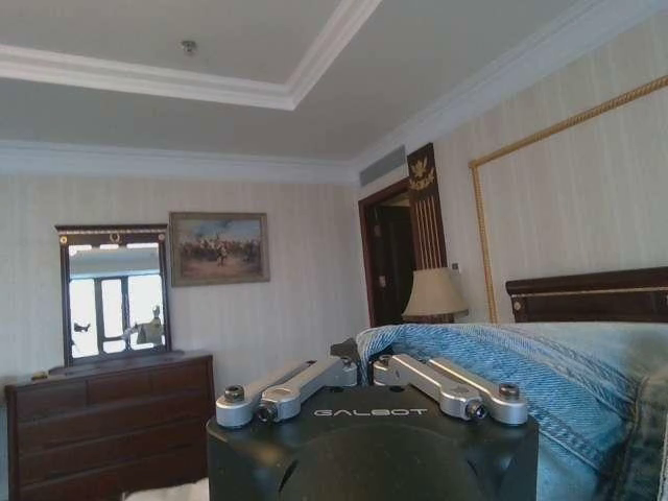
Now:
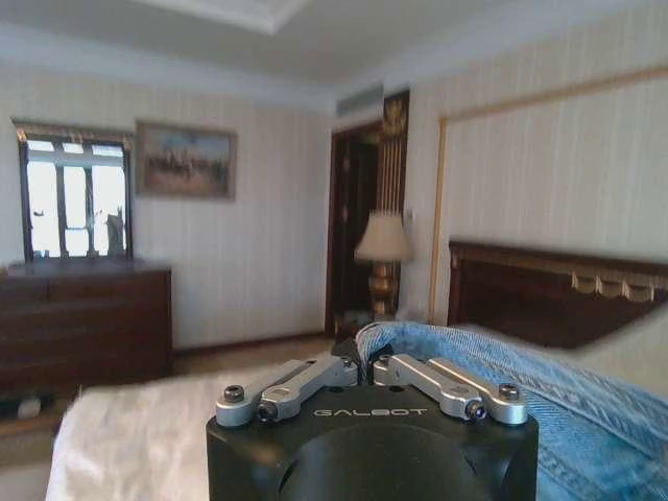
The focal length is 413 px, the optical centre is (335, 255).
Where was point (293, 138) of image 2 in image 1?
[321, 212]
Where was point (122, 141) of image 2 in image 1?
[157, 231]
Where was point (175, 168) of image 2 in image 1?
[209, 254]
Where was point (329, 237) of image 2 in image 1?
[370, 307]
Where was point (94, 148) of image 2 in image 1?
[130, 245]
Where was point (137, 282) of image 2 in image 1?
[178, 373]
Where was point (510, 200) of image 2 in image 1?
[567, 227]
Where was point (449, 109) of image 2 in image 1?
[477, 153]
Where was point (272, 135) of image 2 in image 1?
[301, 211]
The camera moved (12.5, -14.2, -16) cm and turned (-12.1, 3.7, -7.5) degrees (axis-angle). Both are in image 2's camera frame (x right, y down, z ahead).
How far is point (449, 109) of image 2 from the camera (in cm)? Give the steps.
Same point in image 1: (477, 153)
Lens distortion: small
Without the rotation = (477, 153) rotated by (12.1, -3.7, 7.5) degrees = (475, 77)
Disparity in y = 77 − 109 = -32 px
Pixels from centre = 77 − 255 = -178 px
Depth = (focal length × move down − pixels from centre × move ahead) / disparity = (413 × (-14.2) − (-178) × (-16)) / (-32) = (-5864.6 − 2848) / (-32) = -8712.6 / (-32) = 272.3 cm
